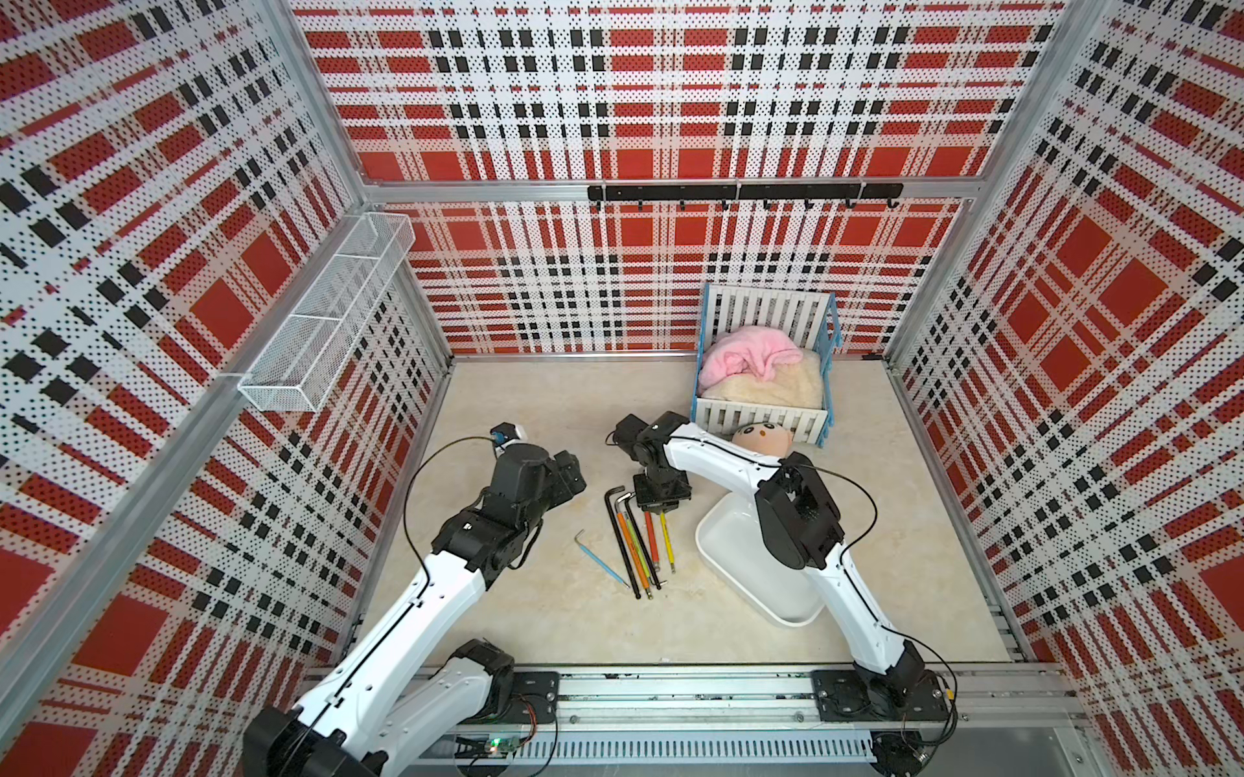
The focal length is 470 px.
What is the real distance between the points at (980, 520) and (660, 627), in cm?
68.7
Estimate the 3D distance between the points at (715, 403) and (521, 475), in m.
0.536
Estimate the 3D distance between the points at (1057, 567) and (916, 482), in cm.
26.9
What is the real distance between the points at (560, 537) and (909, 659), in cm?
60.3
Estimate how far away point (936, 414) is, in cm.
111.2
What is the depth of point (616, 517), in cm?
94.6
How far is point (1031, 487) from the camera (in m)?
0.833
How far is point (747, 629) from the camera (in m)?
0.826
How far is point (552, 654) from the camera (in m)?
0.799
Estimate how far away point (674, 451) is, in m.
0.707
